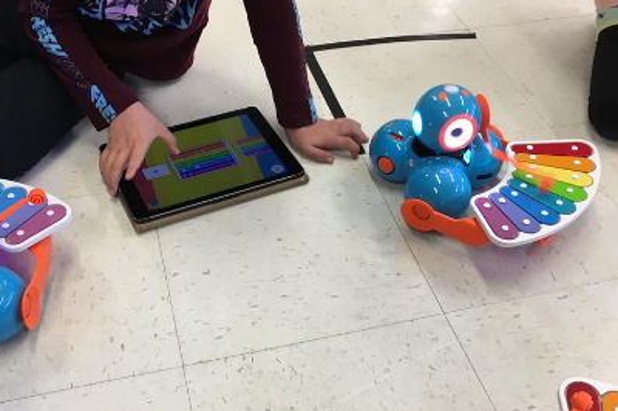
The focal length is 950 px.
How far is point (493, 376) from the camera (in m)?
1.07
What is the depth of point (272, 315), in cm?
111.6
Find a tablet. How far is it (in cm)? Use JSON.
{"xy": [210, 169], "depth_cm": 125.7}
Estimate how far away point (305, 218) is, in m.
1.22
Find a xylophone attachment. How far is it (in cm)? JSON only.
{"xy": [521, 197], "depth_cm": 116.7}
